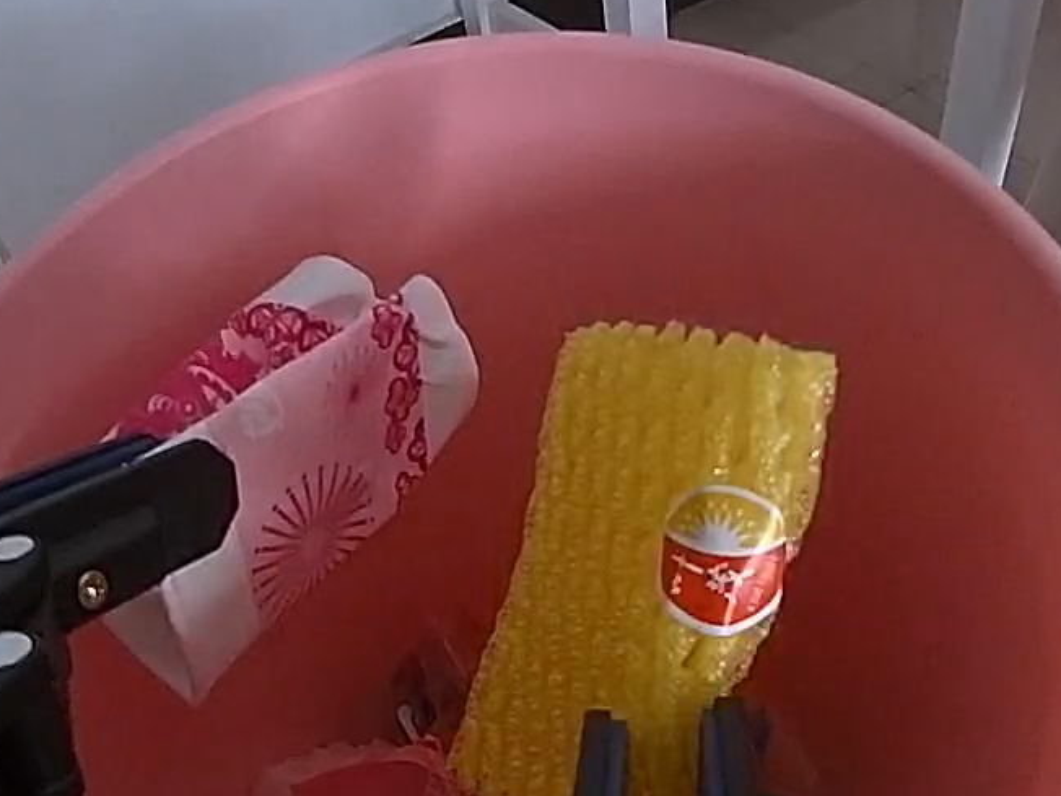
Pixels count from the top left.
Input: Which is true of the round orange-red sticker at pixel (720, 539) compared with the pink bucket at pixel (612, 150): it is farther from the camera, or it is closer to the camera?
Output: closer
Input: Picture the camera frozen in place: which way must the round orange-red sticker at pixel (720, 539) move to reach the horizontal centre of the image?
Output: left
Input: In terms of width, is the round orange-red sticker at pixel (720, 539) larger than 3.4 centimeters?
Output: no
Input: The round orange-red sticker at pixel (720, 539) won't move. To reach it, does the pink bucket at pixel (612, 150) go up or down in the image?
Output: down
